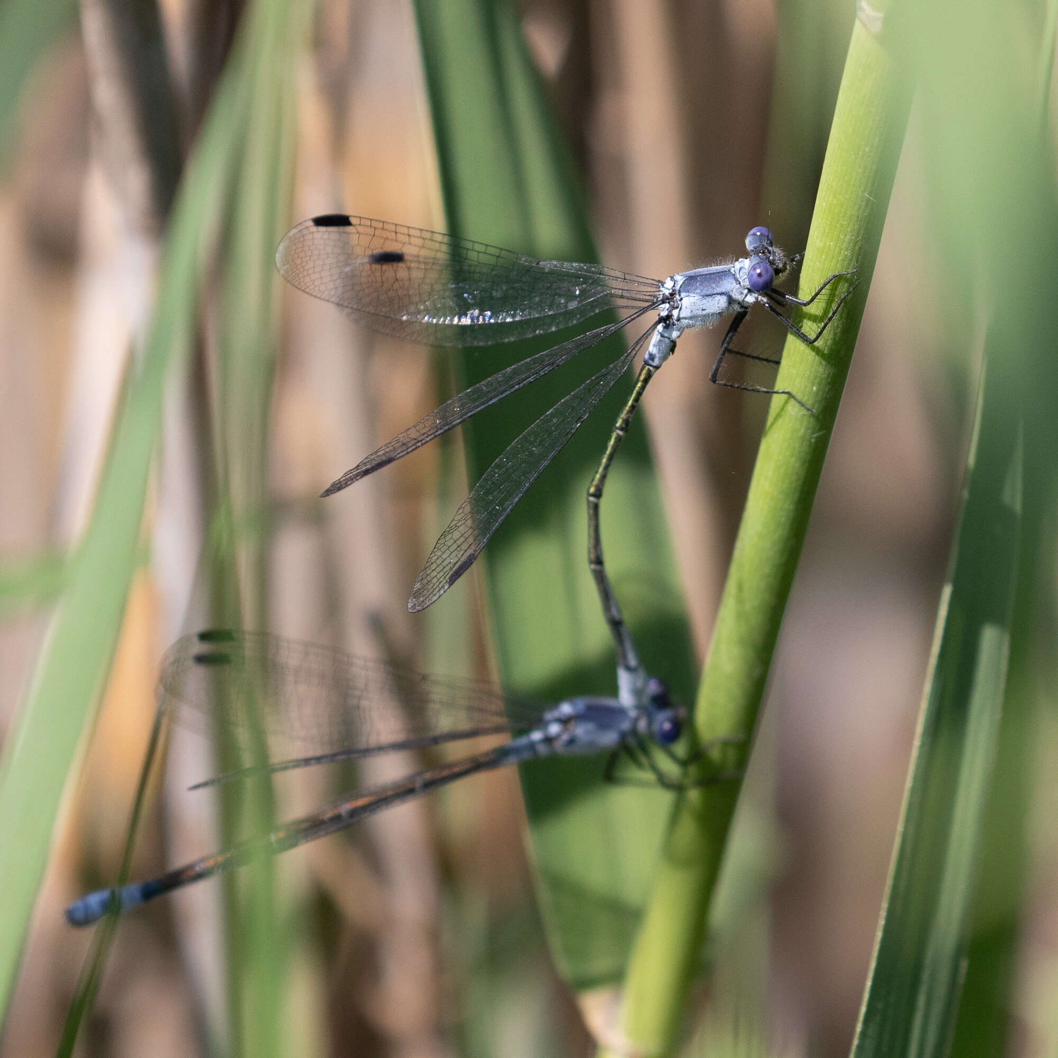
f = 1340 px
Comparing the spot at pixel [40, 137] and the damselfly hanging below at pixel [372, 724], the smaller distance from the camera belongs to the damselfly hanging below at pixel [372, 724].
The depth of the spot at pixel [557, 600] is 0.08 m.
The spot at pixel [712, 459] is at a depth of 0.11 m.
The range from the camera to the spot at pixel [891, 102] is 0.05 m.
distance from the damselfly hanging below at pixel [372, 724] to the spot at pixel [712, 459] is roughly 0.04 m
